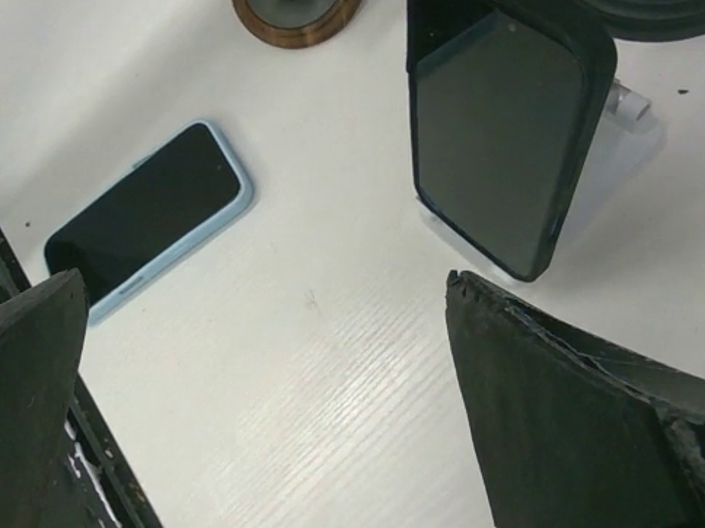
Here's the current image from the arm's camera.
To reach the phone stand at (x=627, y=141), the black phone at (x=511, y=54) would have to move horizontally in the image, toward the right.
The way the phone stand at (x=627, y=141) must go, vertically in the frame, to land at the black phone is up.
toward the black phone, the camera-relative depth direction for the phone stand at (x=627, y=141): closer
